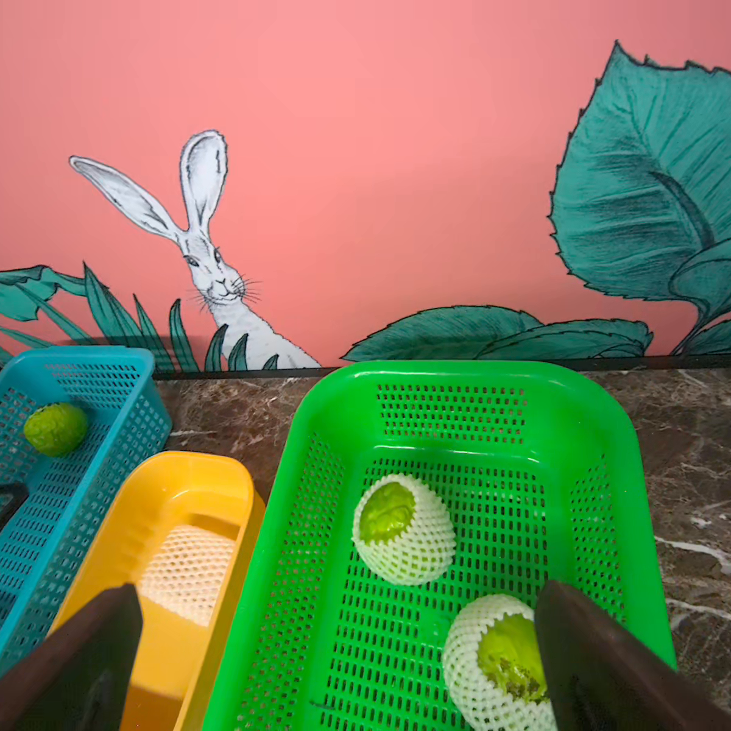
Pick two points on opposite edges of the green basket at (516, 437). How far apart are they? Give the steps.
Actual size ~ 26.4 cm
Edge pixels: (256, 546), (654, 546)
Apparent size = 654 - 256 = 398 px
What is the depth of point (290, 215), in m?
0.398
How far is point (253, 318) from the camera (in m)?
0.517
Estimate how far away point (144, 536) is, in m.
0.454
